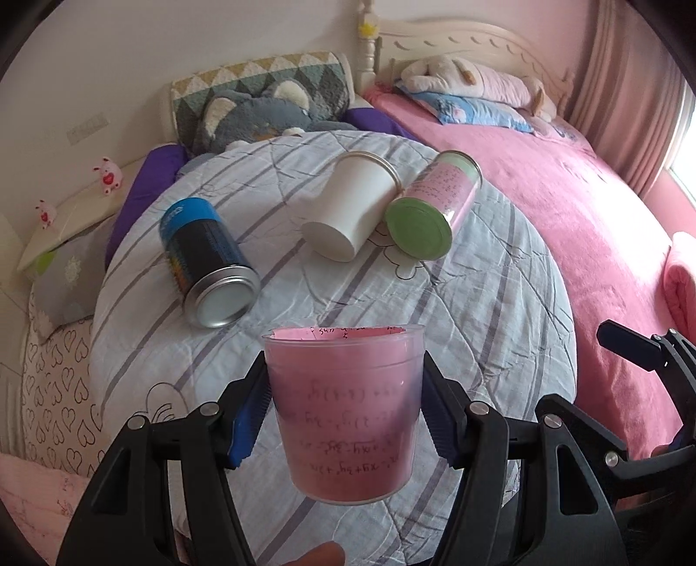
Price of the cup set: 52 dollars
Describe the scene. A black gripper holds a clear cup with pink paper inside over a round surface covered in white striped, quilted fabric. A dark can with a blue end, a white cup and a pink and green container lie on the fabric. Behind them are a bed with pink bedding, a grey plush toy and a pink curtain.
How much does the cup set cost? 52 dollars
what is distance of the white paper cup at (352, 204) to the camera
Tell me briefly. Depth: 22.0 cm.
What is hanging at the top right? A pink curtain
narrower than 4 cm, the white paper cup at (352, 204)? Nope.
